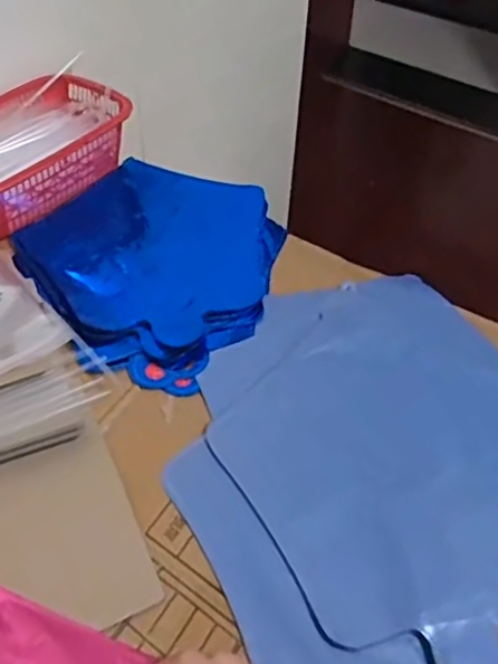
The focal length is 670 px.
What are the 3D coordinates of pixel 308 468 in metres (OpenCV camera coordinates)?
(0.041, 0.095, 0.514)

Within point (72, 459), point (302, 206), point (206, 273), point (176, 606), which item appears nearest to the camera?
point (176, 606)

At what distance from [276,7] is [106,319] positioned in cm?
90.7

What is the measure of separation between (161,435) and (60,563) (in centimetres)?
10.8

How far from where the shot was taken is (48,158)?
2.036 ft

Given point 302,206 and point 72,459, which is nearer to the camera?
point 72,459

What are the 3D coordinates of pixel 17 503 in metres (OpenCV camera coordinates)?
(-0.159, 0.115, 0.474)

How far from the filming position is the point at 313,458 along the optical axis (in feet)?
1.71

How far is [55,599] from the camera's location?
44.1 centimetres

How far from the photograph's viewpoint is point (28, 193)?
24.59 inches

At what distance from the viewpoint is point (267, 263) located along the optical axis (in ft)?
2.08

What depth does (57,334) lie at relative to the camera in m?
0.55

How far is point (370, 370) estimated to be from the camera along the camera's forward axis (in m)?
0.57

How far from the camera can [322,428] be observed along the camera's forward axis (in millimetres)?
536

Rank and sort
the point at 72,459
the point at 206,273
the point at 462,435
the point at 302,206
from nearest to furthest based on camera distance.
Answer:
the point at 72,459 < the point at 462,435 < the point at 206,273 < the point at 302,206

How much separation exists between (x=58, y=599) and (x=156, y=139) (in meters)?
1.13

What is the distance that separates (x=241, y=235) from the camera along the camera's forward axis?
640mm

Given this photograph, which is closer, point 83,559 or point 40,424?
point 83,559

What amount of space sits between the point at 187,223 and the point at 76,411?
22.8cm

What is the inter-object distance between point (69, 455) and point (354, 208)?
1829 millimetres

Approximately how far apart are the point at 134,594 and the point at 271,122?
1.14 meters

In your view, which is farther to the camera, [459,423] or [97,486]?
[459,423]

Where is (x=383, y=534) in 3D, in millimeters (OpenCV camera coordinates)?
(87, 131, 492)
